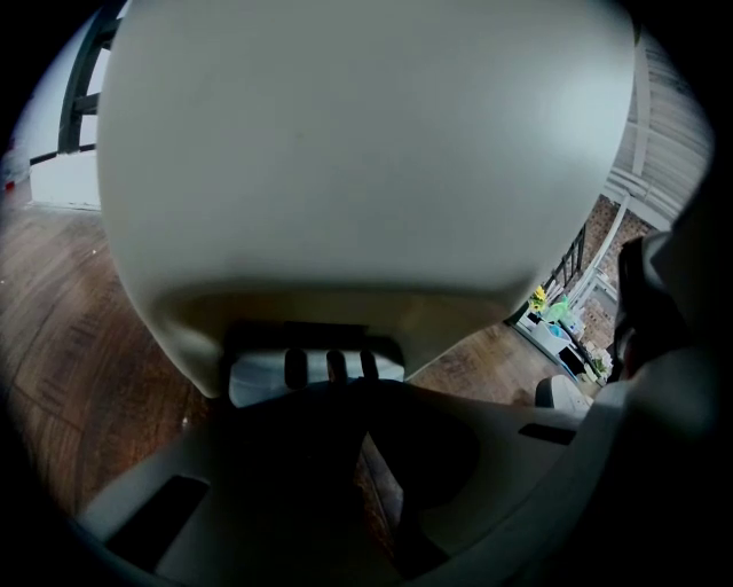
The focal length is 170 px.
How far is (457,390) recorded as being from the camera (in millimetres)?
204

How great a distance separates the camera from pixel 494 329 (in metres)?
0.440
